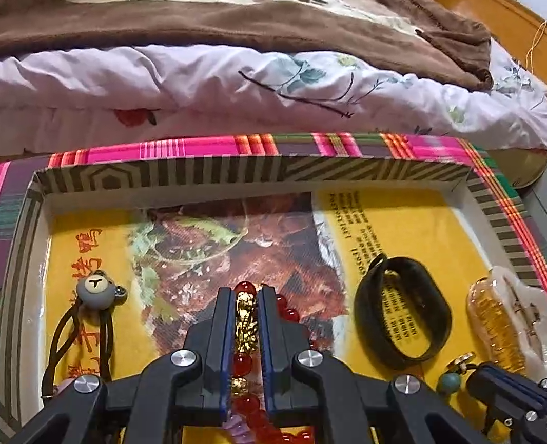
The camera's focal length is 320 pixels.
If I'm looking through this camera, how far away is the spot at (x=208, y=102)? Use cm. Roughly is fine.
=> 42 centimetres.
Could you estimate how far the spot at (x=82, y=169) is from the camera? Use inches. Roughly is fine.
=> 6 inches.
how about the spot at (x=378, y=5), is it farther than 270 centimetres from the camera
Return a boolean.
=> False
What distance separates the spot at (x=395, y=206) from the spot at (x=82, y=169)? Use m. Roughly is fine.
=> 0.21 metres.
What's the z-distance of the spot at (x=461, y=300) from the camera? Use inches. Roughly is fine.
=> 7 inches.
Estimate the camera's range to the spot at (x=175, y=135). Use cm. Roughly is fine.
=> 46 centimetres.
